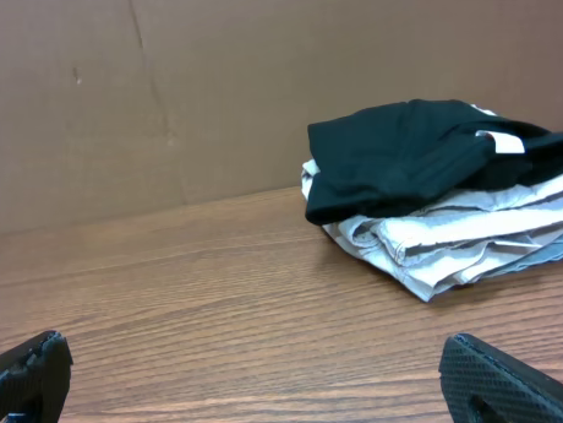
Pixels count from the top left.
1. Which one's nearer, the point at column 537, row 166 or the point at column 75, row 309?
the point at column 537, row 166
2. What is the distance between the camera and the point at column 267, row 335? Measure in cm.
35.4 centimeters
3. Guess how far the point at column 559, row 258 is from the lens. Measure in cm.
37.6 centimeters
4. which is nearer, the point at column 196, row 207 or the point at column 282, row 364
the point at column 282, row 364
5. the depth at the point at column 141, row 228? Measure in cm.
58.3 centimeters
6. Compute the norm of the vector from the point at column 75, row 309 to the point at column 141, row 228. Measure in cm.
17.8 centimeters
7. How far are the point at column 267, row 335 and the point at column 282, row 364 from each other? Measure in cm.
3.7 centimeters
